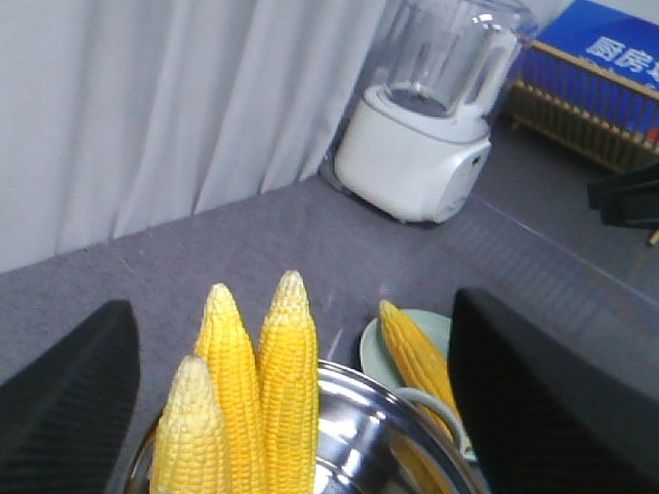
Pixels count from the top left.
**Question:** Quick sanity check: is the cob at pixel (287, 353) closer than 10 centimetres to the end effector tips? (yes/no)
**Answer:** no

